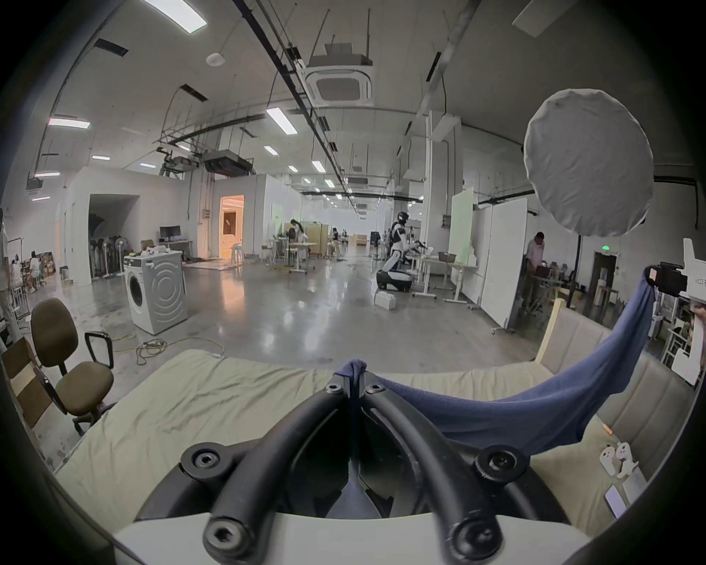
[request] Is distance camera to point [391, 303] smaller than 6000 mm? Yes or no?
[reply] yes
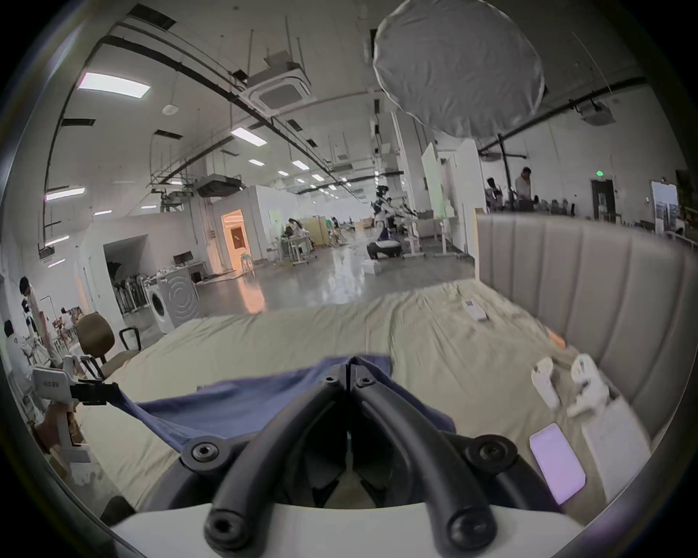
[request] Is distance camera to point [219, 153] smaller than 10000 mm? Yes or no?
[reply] yes
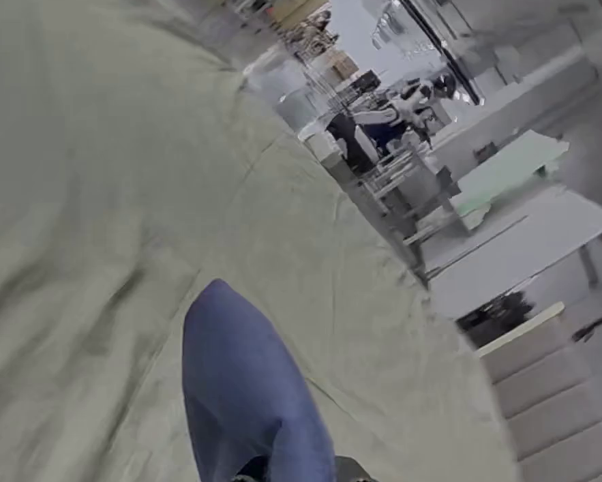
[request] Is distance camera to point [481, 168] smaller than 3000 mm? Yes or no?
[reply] no
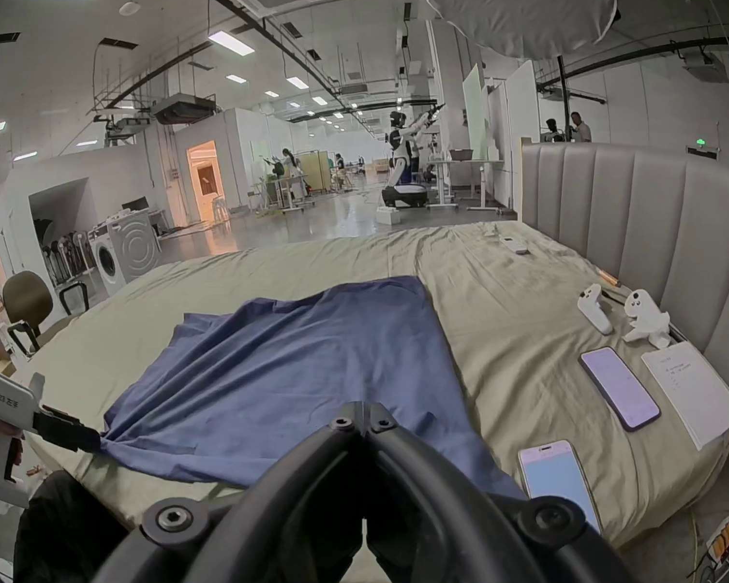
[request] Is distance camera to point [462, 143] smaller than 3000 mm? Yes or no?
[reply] no
